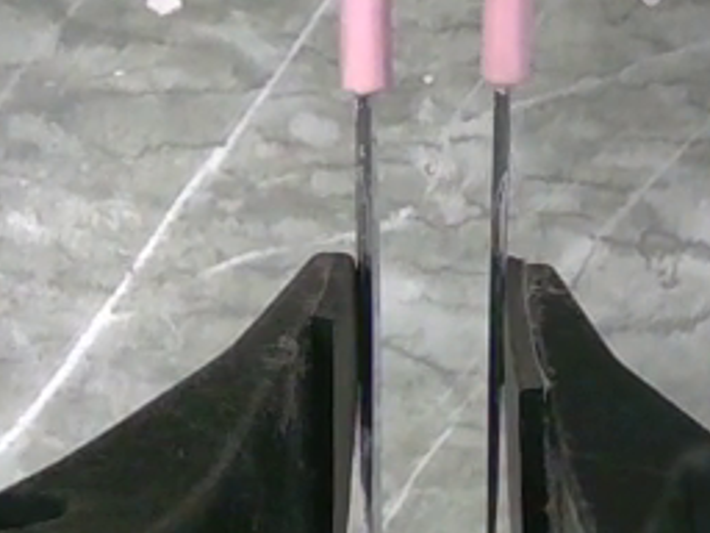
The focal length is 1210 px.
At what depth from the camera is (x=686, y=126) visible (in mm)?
243

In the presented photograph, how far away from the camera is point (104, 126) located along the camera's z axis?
25.0 cm

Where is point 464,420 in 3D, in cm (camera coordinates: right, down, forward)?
(2.5, 3.3, 26.8)

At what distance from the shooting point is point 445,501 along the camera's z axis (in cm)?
27.5

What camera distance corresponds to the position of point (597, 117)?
244mm

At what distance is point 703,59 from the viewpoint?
0.239 meters

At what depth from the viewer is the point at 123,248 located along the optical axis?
258 millimetres

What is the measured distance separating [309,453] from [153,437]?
0.041 ft

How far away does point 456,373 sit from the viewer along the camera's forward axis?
26.4 centimetres

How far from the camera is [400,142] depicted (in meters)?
0.248

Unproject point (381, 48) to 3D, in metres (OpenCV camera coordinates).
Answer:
(0.003, -0.026, 0.141)

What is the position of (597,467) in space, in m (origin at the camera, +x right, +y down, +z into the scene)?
(0.017, 0.013, 0.081)

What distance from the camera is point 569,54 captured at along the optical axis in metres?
0.240
